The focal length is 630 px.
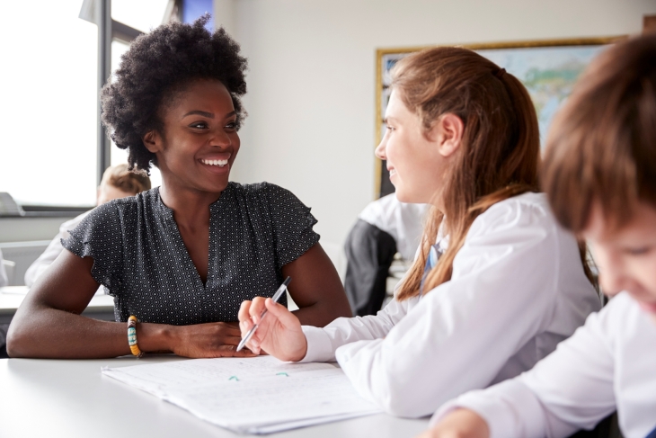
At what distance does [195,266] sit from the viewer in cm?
160

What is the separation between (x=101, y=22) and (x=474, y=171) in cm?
442

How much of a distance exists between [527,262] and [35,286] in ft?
3.65

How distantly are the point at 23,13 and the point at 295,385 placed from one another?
159 inches

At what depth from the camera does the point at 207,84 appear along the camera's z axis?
1.71m

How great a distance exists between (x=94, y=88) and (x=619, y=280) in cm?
481

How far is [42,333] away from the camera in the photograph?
1338mm

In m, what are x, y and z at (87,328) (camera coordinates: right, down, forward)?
(-0.51, 0.23, 1.35)

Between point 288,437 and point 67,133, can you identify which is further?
point 67,133

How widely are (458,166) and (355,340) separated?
0.40m

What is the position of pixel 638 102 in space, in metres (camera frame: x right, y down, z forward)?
(0.29, -0.11, 0.58)

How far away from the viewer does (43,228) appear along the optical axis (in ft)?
14.1

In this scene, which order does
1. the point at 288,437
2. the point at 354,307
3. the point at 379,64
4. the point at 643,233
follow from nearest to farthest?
1. the point at 643,233
2. the point at 288,437
3. the point at 354,307
4. the point at 379,64

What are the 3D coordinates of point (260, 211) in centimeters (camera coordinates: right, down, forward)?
(-18, -2, 170)

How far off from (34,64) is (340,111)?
8.11 feet

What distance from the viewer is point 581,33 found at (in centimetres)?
511

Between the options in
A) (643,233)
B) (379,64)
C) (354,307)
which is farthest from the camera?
(379,64)

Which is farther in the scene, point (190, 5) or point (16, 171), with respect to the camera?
point (190, 5)

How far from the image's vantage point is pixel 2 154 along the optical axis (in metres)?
4.10

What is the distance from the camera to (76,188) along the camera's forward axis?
4.79 meters

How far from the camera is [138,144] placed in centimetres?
181

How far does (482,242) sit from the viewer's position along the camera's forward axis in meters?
0.94

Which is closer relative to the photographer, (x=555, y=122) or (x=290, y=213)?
(x=555, y=122)
